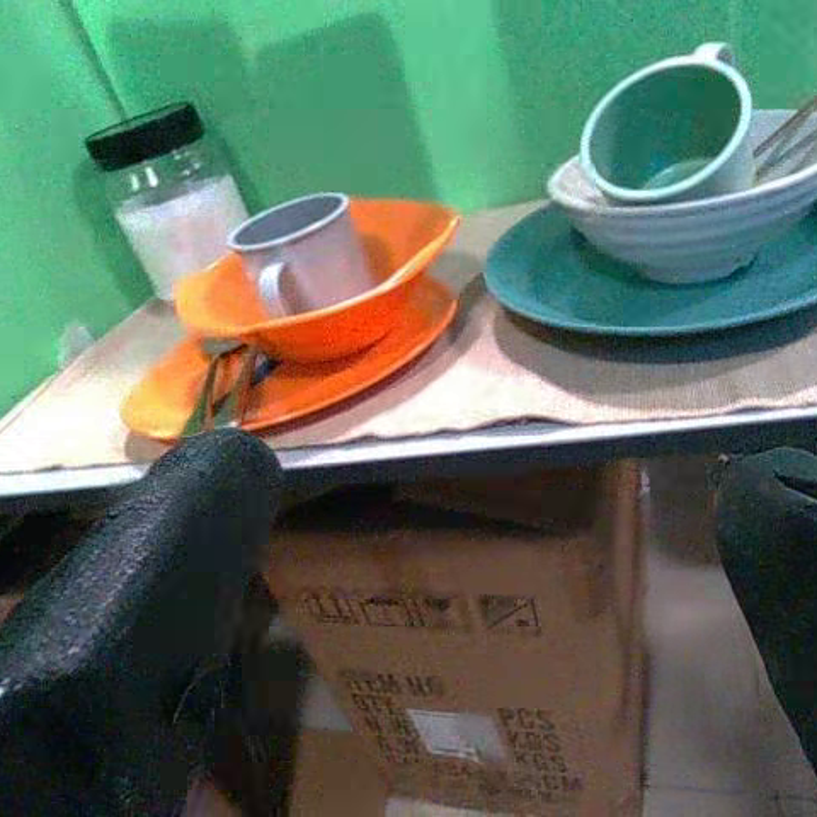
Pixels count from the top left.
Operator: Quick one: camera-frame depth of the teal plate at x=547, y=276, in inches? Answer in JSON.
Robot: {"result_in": 16}
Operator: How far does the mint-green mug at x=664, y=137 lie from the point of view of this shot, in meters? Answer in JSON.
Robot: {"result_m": 0.37}
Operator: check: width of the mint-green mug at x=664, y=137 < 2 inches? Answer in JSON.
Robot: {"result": false}
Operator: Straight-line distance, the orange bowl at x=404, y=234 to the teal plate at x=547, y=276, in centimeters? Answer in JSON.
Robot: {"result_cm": 11}
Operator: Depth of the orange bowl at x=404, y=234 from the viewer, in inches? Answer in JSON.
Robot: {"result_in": 18}
